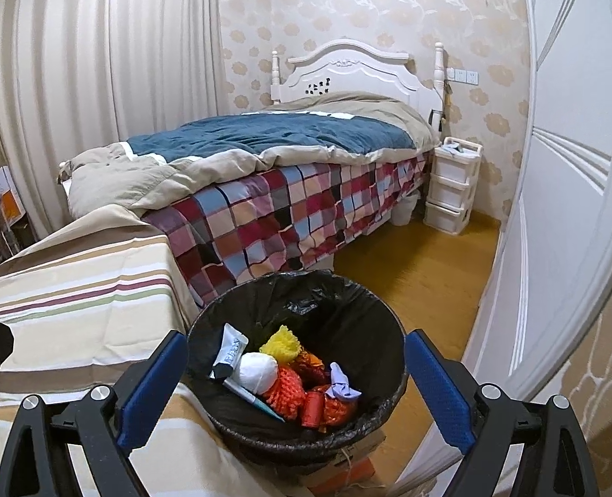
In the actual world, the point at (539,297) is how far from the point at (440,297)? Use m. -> 0.975
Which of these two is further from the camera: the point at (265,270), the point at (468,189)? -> point at (468,189)
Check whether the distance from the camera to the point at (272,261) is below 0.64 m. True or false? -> False
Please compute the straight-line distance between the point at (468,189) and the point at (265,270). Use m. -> 1.419
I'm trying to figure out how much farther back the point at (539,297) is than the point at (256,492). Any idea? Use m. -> 0.083
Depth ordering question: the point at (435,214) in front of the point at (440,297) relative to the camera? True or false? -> False
